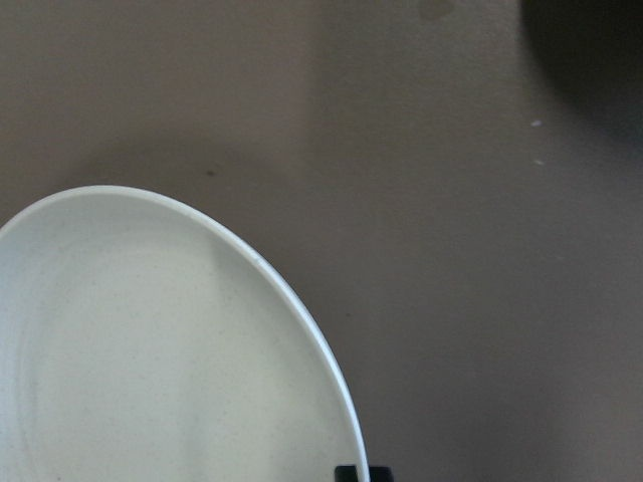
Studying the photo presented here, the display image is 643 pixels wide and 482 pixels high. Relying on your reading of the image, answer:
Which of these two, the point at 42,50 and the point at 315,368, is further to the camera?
the point at 42,50

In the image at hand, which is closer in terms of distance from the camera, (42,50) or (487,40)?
(487,40)

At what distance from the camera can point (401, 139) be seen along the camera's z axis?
0.185 meters

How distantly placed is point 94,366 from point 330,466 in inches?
4.58

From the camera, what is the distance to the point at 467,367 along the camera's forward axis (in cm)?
18.7

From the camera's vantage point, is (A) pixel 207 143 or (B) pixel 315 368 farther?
(A) pixel 207 143

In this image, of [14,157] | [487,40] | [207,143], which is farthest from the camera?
[14,157]

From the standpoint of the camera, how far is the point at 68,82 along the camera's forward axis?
215mm

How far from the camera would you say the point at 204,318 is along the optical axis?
0.191 metres

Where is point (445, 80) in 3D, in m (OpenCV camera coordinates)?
(0.047, -0.061, 0.179)

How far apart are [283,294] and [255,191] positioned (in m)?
0.048

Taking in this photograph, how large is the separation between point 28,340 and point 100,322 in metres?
0.042

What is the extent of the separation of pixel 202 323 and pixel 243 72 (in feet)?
0.350

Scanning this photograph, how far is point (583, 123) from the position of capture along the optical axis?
0.557 feet

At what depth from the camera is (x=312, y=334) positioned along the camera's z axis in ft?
0.601

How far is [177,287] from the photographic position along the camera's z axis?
7.56 inches

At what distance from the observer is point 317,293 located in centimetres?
19.8

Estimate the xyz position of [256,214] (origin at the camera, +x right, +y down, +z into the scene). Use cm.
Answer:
(-2.9, -1.1, 20.1)

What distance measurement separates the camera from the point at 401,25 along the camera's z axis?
0.180 metres

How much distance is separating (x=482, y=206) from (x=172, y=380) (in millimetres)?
148

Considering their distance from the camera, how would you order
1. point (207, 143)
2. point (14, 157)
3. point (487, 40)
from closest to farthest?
point (487, 40), point (207, 143), point (14, 157)

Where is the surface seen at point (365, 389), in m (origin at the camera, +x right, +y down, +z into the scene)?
(0.018, 0.064, 0.197)
